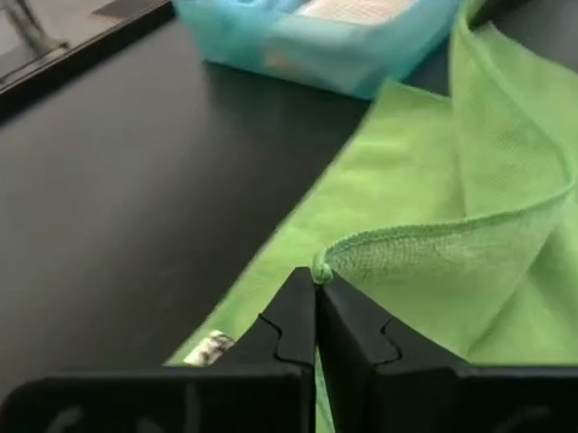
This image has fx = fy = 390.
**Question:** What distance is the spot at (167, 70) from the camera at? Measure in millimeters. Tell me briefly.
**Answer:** The spot at (167, 70) lies at roughly 451 mm from the camera.

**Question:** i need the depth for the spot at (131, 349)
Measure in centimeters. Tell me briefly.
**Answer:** Along the camera's viewing axis, the spot at (131, 349) is 21 cm out.

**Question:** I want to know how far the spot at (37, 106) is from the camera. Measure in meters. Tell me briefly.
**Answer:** From where the picture was taken, the spot at (37, 106) is about 0.44 m away.

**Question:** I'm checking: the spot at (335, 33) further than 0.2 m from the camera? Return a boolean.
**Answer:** true

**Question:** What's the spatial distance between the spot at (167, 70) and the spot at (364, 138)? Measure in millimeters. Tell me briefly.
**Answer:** The distance separating the spot at (167, 70) and the spot at (364, 138) is roughly 271 mm.

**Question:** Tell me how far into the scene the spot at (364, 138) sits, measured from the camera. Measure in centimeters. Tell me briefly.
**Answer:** The camera sees the spot at (364, 138) at a depth of 30 cm.

